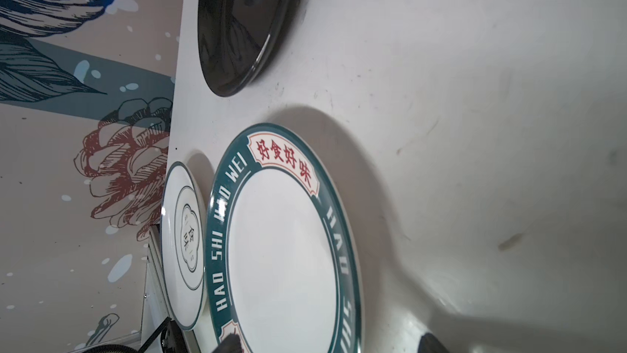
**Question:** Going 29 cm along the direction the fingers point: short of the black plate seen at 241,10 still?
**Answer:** No

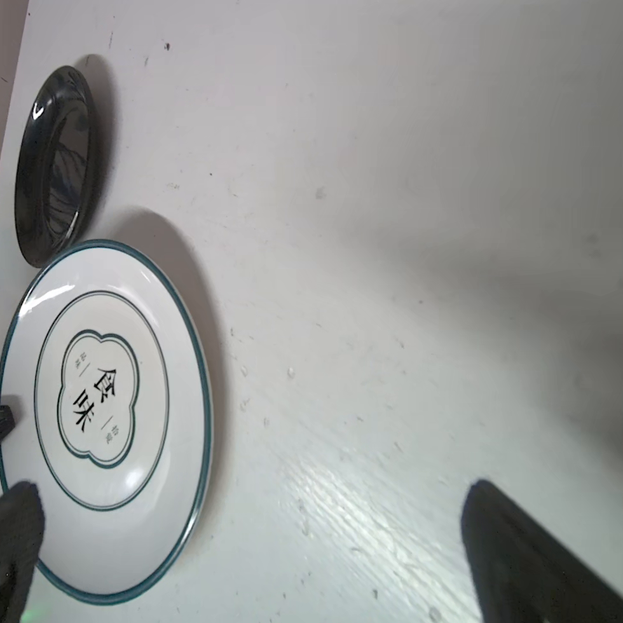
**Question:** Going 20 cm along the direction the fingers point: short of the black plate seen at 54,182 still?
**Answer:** Yes

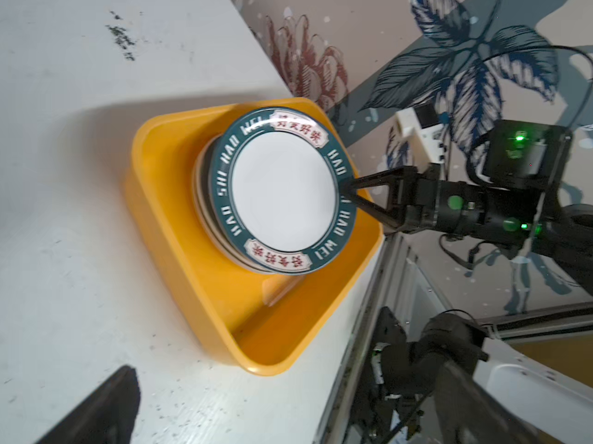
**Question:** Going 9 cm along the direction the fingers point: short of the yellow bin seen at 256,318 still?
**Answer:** Yes

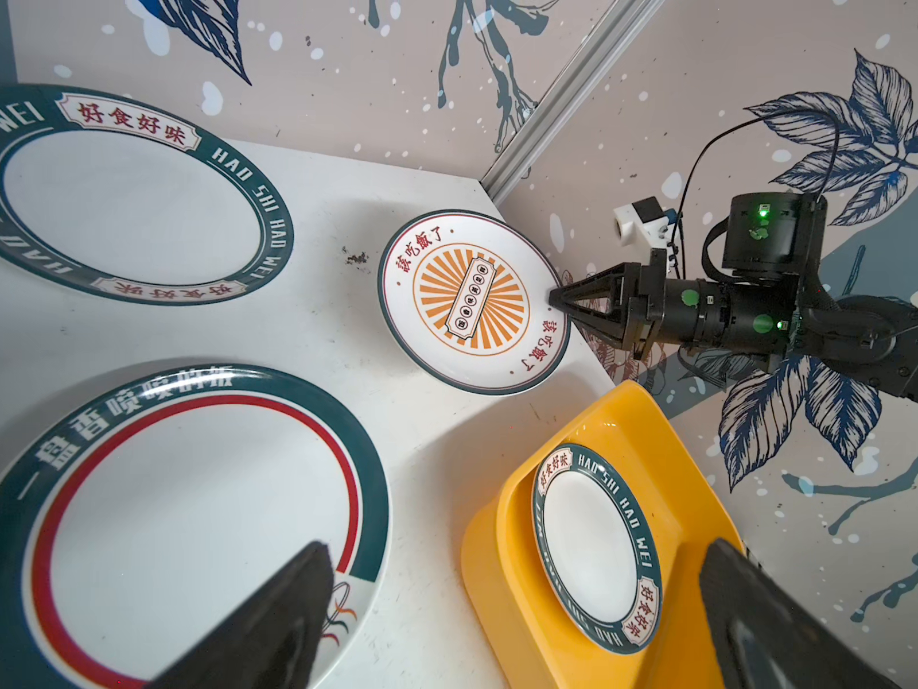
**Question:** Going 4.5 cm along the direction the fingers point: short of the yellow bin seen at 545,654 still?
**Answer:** Yes

